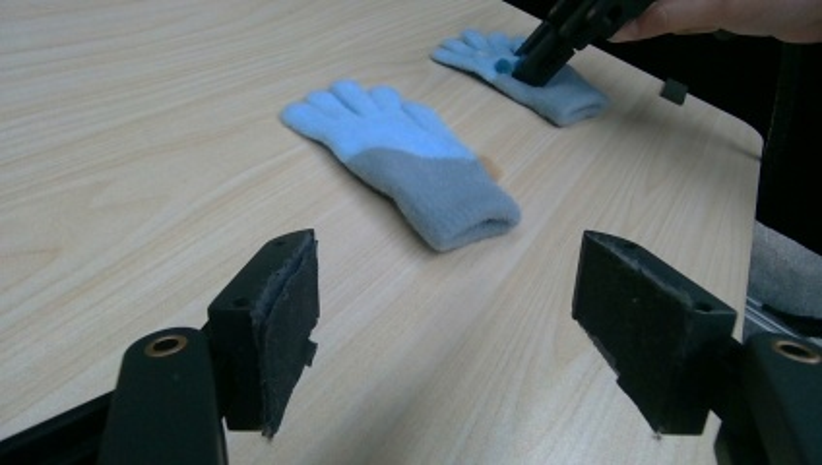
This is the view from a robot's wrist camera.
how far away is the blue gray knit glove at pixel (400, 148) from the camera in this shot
The estimated depth of the blue gray knit glove at pixel (400, 148) from the camera is 8 in.
